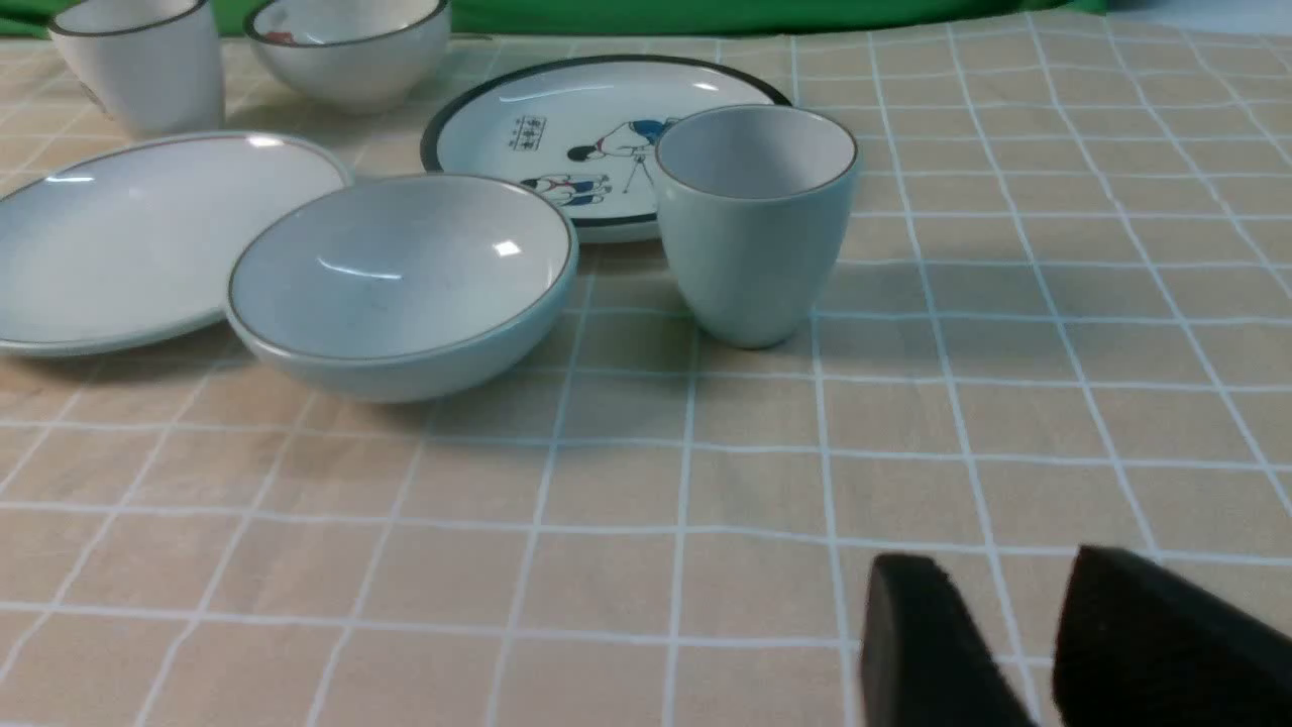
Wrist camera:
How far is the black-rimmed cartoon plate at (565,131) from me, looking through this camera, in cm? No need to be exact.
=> The camera is 51 centimetres from the black-rimmed cartoon plate at (565,131).
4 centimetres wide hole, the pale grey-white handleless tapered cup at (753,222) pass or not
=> No
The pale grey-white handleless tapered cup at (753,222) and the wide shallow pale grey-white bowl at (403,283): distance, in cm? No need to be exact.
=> Around 17 centimetres.
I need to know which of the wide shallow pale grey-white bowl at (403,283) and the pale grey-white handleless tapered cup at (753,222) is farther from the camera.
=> The wide shallow pale grey-white bowl is farther.
